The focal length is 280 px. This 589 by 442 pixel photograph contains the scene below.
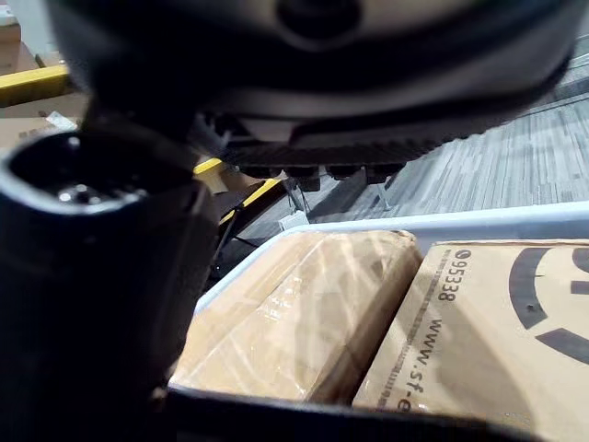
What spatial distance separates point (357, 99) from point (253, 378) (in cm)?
15.5

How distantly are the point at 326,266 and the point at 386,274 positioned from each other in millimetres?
51

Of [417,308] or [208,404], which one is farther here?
[417,308]

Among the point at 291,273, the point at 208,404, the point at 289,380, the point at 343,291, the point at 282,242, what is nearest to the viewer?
the point at 208,404

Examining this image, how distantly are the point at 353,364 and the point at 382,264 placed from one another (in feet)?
0.217

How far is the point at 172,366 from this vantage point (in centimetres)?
6.4

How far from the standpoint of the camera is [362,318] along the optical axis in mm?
157

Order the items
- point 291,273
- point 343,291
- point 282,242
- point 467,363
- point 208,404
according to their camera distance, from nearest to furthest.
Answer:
1. point 208,404
2. point 467,363
3. point 343,291
4. point 291,273
5. point 282,242

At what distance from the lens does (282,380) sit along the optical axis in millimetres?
146

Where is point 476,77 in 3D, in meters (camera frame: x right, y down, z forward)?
(0.031, -0.027, 0.048)

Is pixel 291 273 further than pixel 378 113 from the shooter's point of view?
Yes

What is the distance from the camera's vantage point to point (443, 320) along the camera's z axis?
140 millimetres

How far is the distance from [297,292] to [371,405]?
9.3cm

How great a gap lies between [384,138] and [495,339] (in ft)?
0.371

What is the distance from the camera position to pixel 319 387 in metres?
0.134

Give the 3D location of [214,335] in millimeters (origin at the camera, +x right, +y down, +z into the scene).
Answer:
(-65, 80, 211)

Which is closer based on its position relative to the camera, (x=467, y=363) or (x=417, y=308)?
(x=467, y=363)

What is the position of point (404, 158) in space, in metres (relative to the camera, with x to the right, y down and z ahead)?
(0.028, -0.019, 0.073)

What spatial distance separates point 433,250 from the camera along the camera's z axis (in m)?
0.188

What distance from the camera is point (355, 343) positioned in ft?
0.491

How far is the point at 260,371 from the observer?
0.520ft

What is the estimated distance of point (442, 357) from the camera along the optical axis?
12.6cm

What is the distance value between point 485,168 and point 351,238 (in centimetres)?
141.2
